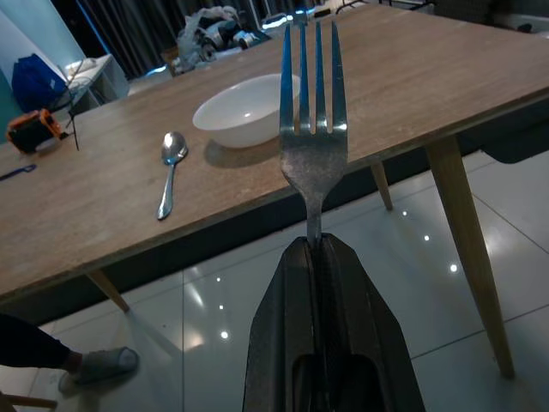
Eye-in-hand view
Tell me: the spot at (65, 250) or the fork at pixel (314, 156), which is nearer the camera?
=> The fork at pixel (314, 156)
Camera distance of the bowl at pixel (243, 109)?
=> Approx. 0.474 meters
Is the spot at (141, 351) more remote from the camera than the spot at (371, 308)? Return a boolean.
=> True
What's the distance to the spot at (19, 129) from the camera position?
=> Approx. 0.697 meters
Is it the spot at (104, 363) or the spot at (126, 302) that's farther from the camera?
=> The spot at (126, 302)
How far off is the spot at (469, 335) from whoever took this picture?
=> Approx. 0.800 meters
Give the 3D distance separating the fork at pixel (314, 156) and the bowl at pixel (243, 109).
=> Approx. 0.376 meters
